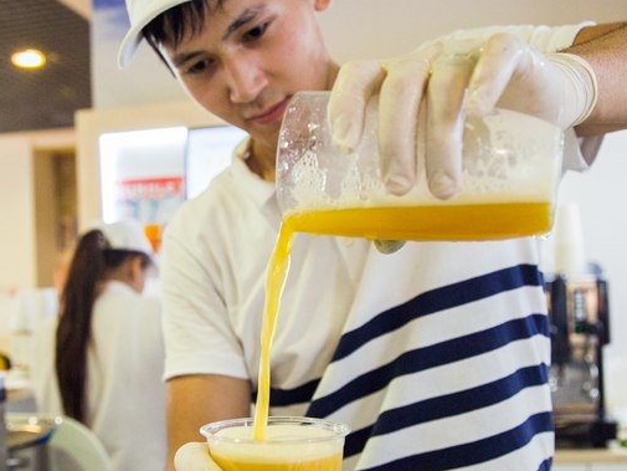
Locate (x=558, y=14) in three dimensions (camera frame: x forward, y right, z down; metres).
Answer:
(3.42, 0.99, -0.89)

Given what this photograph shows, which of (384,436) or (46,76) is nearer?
(384,436)

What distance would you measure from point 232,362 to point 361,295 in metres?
0.25

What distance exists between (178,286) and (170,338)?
94 millimetres

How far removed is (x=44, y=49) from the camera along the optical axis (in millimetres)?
6151

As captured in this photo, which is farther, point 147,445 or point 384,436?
point 147,445

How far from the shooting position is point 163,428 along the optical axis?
9.27 ft

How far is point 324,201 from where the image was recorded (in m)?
0.84

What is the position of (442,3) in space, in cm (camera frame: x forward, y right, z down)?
(349, 53, -96)

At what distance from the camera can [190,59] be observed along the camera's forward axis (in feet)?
4.58

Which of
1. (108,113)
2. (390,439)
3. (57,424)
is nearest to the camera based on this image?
(390,439)

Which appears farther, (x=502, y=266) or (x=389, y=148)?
(x=502, y=266)

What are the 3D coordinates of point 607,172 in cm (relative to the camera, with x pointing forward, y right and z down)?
(370, 129, -28)

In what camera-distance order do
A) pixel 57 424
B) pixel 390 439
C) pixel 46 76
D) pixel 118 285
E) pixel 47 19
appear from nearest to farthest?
1. pixel 390 439
2. pixel 57 424
3. pixel 118 285
4. pixel 47 19
5. pixel 46 76

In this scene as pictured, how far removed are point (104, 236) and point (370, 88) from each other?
8.10 feet

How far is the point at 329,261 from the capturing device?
133cm

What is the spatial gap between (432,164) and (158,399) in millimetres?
2352

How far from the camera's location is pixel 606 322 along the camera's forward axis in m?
3.16

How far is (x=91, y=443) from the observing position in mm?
2430

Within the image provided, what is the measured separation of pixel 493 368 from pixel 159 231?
8.28 ft

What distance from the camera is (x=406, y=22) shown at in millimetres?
3502

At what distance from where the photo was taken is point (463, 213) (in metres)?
0.78

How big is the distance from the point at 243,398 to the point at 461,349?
373 millimetres
